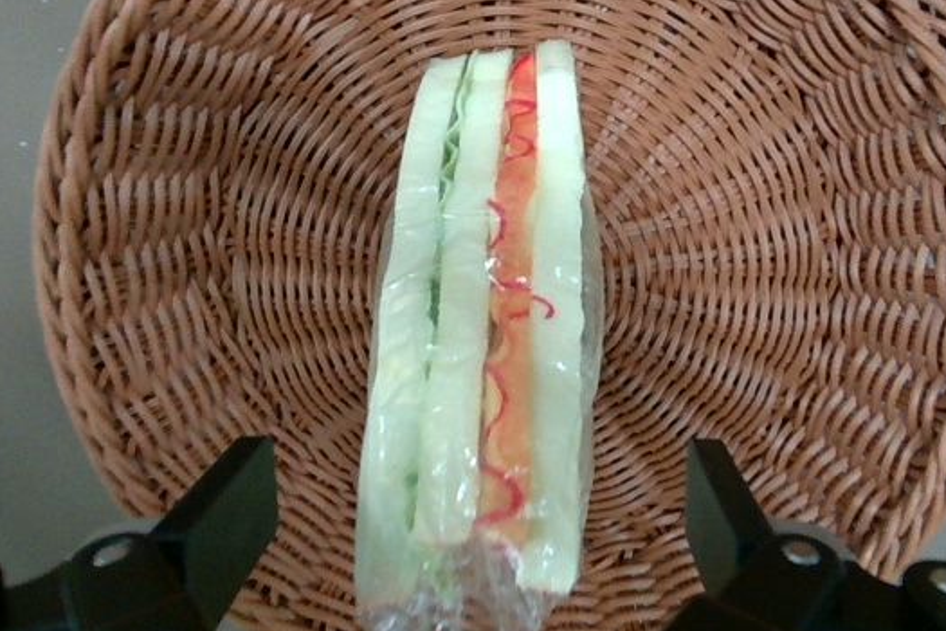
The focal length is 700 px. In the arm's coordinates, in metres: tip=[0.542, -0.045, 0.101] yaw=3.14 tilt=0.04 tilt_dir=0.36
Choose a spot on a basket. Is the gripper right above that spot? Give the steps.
Basket: pixel (822, 145)
Going straight down, the gripper lands at: (486, 449)
Offset right in the image ≈ 0.108 m
Offset up in the image ≈ 0.064 m
Image right, in the arm's axes = (cos(yaw), sin(yaw)) = (cos(3.14), sin(3.14)) = (-1.000, 0.002)
Image up, in the arm's axes = (-sin(yaw), cos(yaw)) = (-0.002, -1.000)
Move = offset right × image right + offset up × image up = 0.108 × (-1.000, 0.002) + 0.064 × (-0.002, -1.000) = (-0.108, -0.064) m
Goal = tip + move = (0.542, -0.045) + (-0.108, -0.064) = (0.434, -0.109) m
Distance to move = √((-0.108)² + (-0.064)²) = 0.126 m
Lined up (within 0.02 m)? 0.126 ≥ 0.02, so no
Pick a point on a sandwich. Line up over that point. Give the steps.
Sandwich: pixel (480, 345)
Going straight down, the gripper lands at: (486, 449)
Offset right in the image ≈ -0.001 m
Offset up in the image ≈ 0.026 m
Image right, in the arm's axes = (cos(yaw), sin(yaw)) = (cos(3.14), sin(3.14)) = (-1.000, 0.002)
Image up, in the arm's axes = (-sin(yaw), cos(yaw)) = (-0.002, -1.000)
Move = offset right × image right + offset up × image up = -0.001 × (-1.000, 0.002) + 0.026 × (-0.002, -1.000) = (0.001, -0.026) m
Goal = tip + move = (0.542, -0.045) + (0.001, -0.026) = (0.543, -0.071) m
Distance to move = √(0.001² + (-0.026)²) = 0.026 m
Lined up already (within 0.02 m)? 0.026 ≥ 0.02, so no
